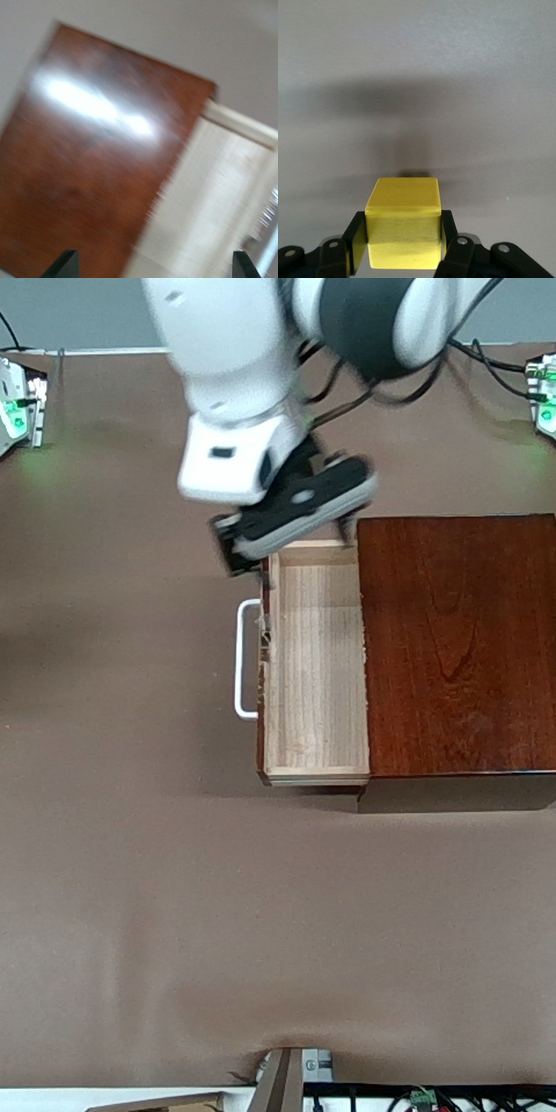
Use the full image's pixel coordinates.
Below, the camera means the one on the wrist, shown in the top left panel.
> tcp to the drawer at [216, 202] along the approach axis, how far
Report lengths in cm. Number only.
23.6
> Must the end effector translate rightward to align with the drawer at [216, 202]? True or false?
true
